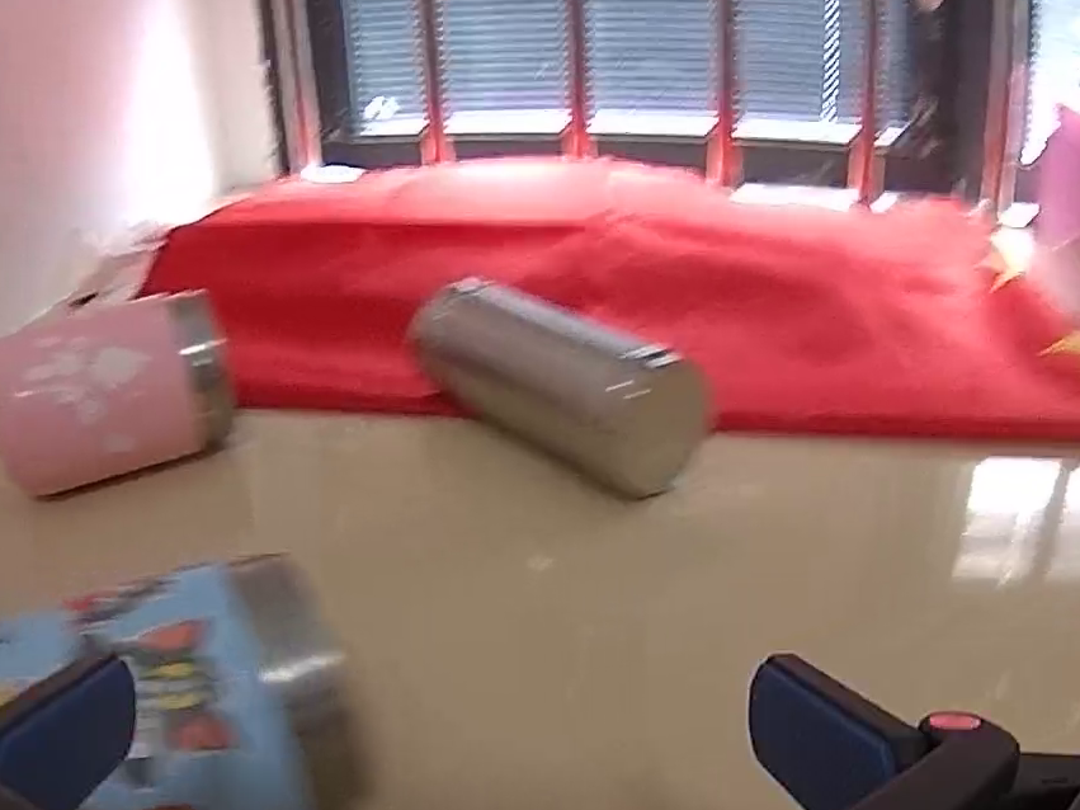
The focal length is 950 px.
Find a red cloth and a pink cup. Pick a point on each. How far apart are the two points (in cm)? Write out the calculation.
Red cloth: pixel (820, 320), depth ≈ 54.6 cm
Pink cup: pixel (108, 389), depth ≈ 41.7 cm
Difference in the image plane ≈ 38.8 cm
Depth difference = 54.6 − 41.7 = 12.9 cm
Total distance = √(difference in the image plane² + depth difference²) = √(38.8² + 12.9²) = 40.9 cm
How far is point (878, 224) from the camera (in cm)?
71.6
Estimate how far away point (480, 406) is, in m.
0.47
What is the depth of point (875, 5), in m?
0.70
